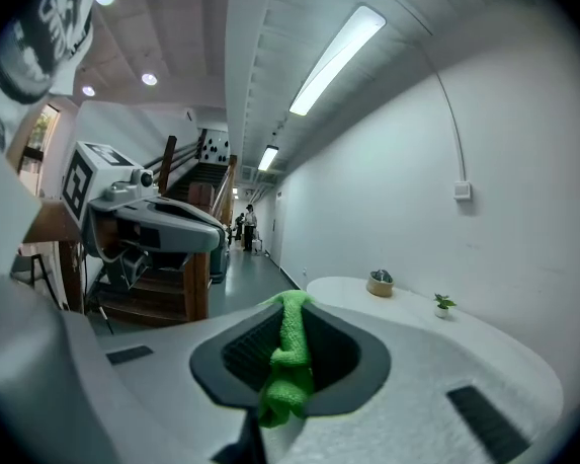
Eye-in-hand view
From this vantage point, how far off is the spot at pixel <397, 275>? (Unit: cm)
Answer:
Approximately 87.3 centimeters.
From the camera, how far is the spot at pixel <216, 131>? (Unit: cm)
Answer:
Approximately 492.1 centimeters.
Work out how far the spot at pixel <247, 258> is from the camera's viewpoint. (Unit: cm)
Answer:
Approximately 401.1 centimeters.
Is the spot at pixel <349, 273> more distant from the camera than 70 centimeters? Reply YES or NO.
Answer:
YES.
